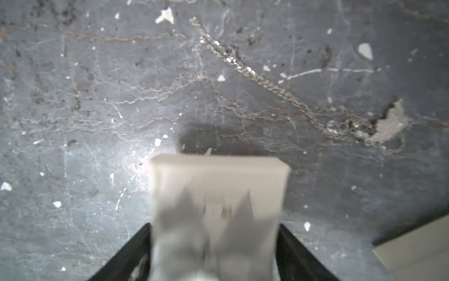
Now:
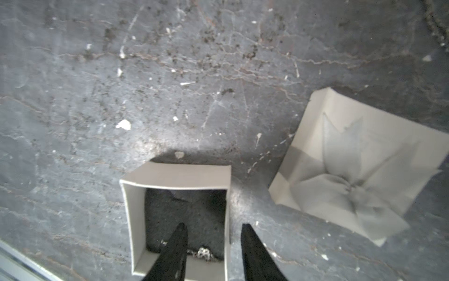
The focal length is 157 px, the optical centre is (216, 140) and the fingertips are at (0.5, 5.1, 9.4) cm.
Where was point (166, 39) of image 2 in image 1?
[7, 107]
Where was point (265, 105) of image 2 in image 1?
[106, 148]
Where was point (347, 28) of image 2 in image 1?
[143, 66]
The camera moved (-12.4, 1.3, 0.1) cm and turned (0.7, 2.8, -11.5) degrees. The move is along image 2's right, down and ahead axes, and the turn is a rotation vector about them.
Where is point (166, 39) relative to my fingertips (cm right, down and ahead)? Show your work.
Match in image 1: (7, 107)
Lens distortion: small
Corrected for the turn = (7, 107) rotated by (-0.7, -2.8, 11.5) degrees = (-3, 62)
Disparity in x = -3 - 166 = -169 px
Pixels from centre = -3 - 216 = -219 px
Depth = (focal length · move right - pixels from centre · move ahead) / disparity = (157 · (-12.4) - (-219) · 0.1) / (-169) = (-1946.8 - (-21.9)) / (-169) = -1924.9 / (-169) = 11.4 cm
Right of the camera ≈ -3.6 cm
Down from the camera ≈ -6.9 cm
Offset = (right, down, depth) - fingertips = (-3.6, -6.9, 11.4) - (0.5, 5.1, 9.4) = (-4.1, -12.0, 2.0) cm
Between the fingers? no
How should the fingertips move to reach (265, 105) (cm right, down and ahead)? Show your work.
Match in image 1: (106, 148)
Lens distortion: small
Corrected for the turn = (106, 148) rotated by (-0.7, -2.8, 11.5) degrees = (95, 127)
Disparity in x = 95 - 265 = -170 px
Pixels from centre = 95 - 216 = -121 px
Depth = (focal length · move right - pixels from centre · move ahead) / disparity = (157 · (-12.4) - (-121) · 0.1) / (-170) = (-1946.8 - (-12.1)) / (-170) = -1934.7 / (-170) = 11.4 cm
Right of the camera = (x - centre x) · depth / focal length = (265 - 216) · 11.4 / 157 = 3.6 cm
Down from the camera = (y - centre y) · depth / focal length = (105 - 140) · 11.4 / 157 = -2.5 cm
Offset = (right, down, depth) - fingertips = (3.6, -2.5, 11.4) - (0.5, 5.1, 9.4) = (3.1, -7.6, 2.0) cm
Between the fingers? no
